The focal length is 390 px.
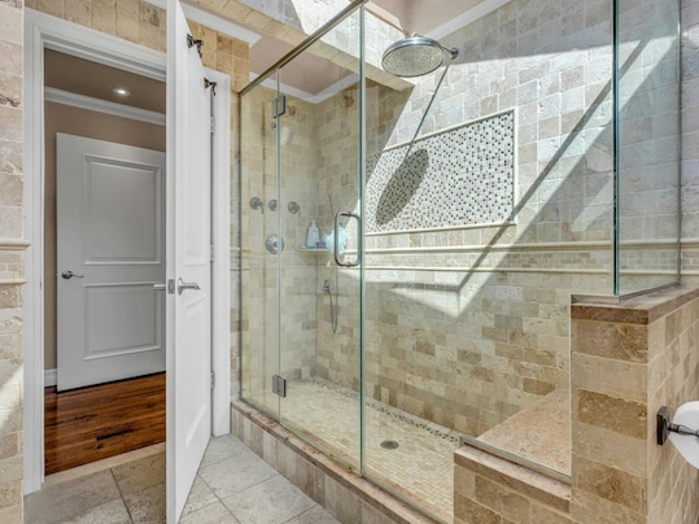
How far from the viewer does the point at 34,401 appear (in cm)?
171

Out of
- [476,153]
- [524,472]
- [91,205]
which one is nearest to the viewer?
[524,472]

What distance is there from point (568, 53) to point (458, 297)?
4.21 feet

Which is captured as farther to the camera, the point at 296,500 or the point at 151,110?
the point at 151,110

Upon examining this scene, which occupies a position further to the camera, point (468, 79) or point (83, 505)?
point (468, 79)

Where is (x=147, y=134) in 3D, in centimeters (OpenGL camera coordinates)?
(-185, 117, -357)

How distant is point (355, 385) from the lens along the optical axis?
207 cm

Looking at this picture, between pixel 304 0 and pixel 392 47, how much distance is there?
1.77 feet

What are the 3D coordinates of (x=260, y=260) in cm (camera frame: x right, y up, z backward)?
(-56, 1, -242)

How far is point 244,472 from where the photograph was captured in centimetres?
188

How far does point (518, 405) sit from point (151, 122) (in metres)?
3.71

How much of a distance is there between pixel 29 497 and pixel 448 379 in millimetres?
2044

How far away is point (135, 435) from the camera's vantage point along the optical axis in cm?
228

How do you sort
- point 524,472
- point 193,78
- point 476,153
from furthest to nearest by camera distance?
point 476,153
point 193,78
point 524,472

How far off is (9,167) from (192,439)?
4.21ft

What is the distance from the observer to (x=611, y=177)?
1.00 m

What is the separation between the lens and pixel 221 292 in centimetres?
228

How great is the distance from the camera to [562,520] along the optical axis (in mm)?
872

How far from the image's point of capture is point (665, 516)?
0.88 m

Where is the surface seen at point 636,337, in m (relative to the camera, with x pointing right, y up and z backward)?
(0.58, -0.15, -0.78)

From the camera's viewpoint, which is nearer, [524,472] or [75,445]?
[524,472]

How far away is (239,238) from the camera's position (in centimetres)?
239

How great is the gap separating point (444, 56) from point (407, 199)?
2.69 feet
